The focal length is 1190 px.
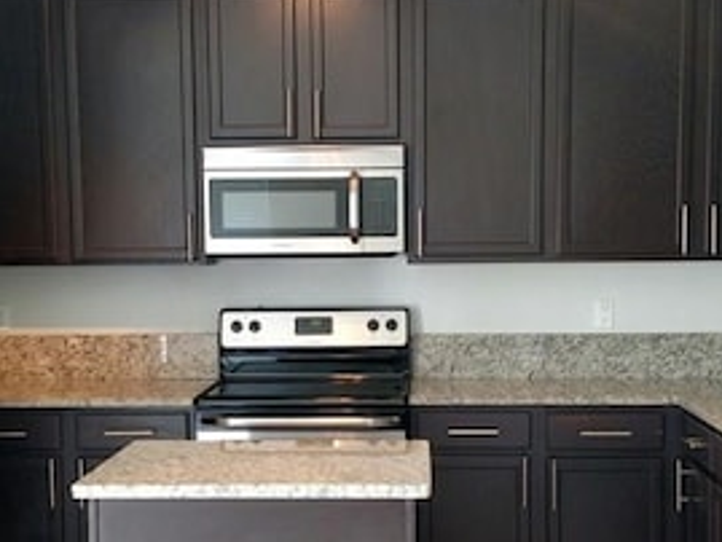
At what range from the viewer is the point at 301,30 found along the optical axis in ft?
14.2

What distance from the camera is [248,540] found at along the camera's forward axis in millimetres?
2508

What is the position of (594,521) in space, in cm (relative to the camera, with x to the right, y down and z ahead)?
(82, 88, 413)

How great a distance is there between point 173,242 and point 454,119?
112 cm

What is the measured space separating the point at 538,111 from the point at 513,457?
1245mm

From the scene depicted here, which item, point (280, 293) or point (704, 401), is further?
point (280, 293)

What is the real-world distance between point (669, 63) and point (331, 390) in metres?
1.69

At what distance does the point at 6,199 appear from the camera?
14.4 ft

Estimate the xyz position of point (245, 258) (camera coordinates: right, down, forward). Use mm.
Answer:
(-446, -45, 4582)

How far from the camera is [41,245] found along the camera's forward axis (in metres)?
4.40

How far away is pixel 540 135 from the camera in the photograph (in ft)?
14.2

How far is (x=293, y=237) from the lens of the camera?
4.33m

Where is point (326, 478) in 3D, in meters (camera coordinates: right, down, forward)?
(-0.07, 0.44, 2.47)

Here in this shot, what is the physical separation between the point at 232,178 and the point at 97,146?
0.51 meters

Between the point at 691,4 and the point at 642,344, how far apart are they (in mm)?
1278

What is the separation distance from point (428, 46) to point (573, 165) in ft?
2.21

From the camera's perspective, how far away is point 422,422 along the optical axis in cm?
414

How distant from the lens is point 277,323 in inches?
180

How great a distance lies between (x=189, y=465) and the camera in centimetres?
266
